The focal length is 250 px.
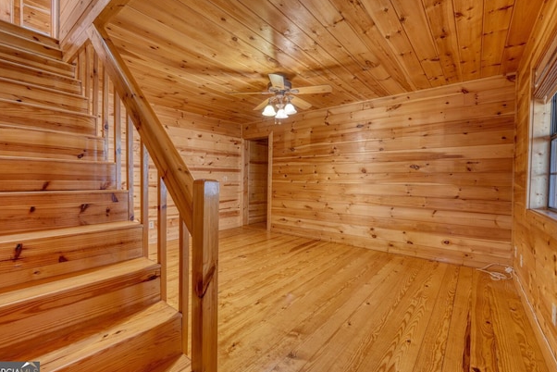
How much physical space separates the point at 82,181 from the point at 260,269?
1.94 metres

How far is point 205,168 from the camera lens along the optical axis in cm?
475

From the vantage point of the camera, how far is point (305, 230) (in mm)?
4571

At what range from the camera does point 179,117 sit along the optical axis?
4354mm

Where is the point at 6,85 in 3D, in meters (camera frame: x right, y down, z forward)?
(-2.20, -0.81, 2.00)

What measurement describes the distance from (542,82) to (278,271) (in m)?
2.77

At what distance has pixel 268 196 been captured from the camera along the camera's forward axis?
16.7 ft

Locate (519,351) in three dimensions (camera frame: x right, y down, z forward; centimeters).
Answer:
(152, 104, 160)

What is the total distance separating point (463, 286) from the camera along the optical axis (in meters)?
2.54

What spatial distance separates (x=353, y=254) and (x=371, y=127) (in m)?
1.93

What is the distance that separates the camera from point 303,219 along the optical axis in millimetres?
4619

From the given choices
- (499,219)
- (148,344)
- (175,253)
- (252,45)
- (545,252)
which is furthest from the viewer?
(175,253)

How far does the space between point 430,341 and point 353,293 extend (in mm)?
746

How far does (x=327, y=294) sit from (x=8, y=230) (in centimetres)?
226

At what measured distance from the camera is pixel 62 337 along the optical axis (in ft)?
3.42

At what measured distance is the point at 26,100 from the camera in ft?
6.85

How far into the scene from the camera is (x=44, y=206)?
136cm

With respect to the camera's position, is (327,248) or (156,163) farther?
(327,248)

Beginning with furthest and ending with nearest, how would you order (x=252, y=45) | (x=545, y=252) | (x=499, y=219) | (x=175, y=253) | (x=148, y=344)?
(x=175, y=253) → (x=499, y=219) → (x=252, y=45) → (x=545, y=252) → (x=148, y=344)

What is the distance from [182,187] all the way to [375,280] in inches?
94.0

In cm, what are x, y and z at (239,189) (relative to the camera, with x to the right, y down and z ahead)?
(-86, 7, 543)

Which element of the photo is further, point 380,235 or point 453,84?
point 380,235

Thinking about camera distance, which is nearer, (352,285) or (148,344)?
(148,344)
